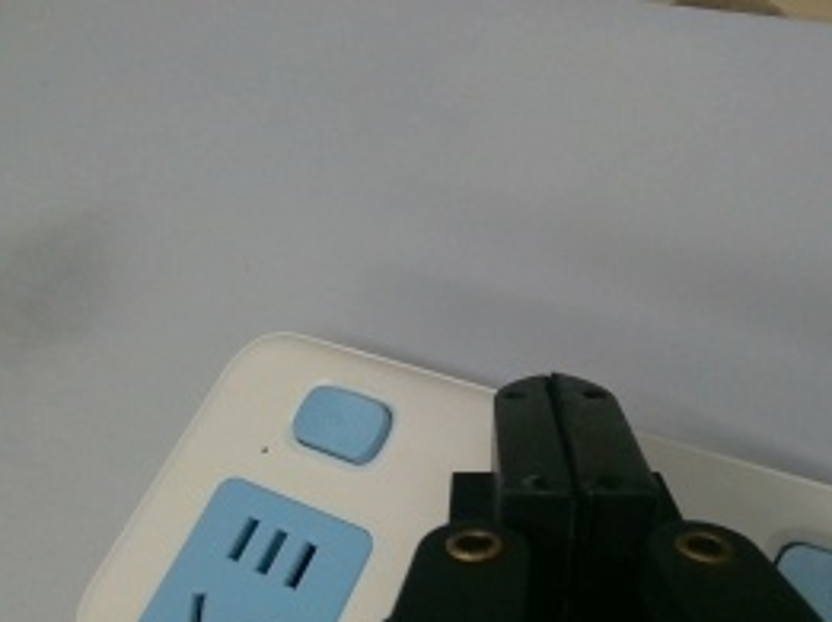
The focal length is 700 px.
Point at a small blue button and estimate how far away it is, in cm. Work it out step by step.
Position in the image: (345, 422)
Edge pixels: (330, 455), (354, 392)
Span in the image = √((354 − 330)² + (455 − 392)²) = 67 px
True span ≈ 1.2 cm
Distance from the camera = focal length × true span / span in the image = 700 × 1.2 / 67 = 12.5 cm
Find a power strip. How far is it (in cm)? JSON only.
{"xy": [298, 499], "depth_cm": 12.1}
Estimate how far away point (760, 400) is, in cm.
14.2
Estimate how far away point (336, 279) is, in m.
0.183
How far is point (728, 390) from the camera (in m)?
0.144
